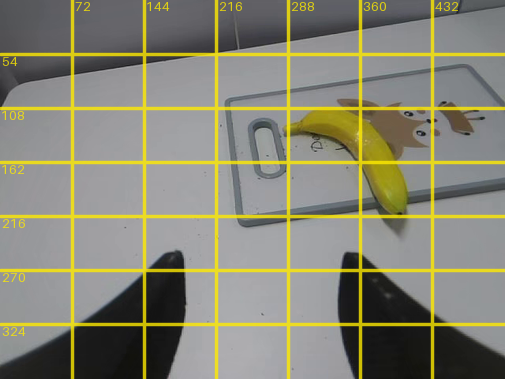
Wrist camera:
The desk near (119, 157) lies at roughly 522 mm from the camera.
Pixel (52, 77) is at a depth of 708 mm.
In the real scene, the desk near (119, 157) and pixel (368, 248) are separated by 338 mm, point to point.
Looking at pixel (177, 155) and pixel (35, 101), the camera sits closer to pixel (177, 155).
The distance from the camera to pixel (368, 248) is 394 mm.
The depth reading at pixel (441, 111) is 512 mm.
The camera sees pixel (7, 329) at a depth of 373 mm.
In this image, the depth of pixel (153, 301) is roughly 87 mm.
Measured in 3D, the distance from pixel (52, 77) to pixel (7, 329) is 485 mm.
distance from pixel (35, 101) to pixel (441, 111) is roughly 613 mm
